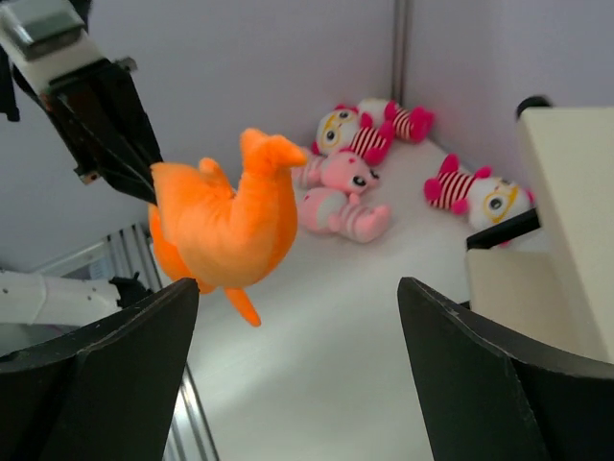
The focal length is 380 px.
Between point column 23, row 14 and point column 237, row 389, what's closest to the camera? point column 23, row 14
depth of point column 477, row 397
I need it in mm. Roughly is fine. about 83 millimeters
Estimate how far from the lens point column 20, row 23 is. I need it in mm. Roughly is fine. about 236 millimeters
